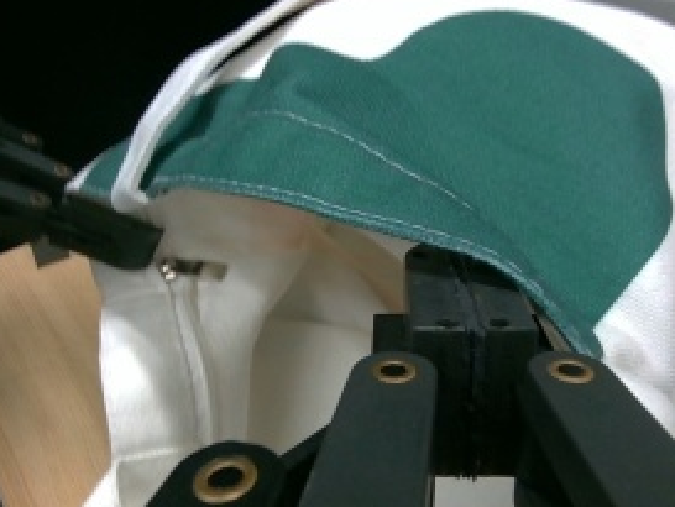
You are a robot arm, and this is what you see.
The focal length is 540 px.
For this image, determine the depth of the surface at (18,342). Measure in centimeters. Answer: About 33.6 cm.
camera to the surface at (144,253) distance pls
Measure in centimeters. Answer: About 23.0 cm.
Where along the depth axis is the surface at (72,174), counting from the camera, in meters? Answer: About 0.250 m.
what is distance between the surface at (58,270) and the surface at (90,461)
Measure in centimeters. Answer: About 17.1 cm.
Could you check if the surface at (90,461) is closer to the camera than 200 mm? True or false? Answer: False.
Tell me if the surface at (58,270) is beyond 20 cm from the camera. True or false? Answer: True.
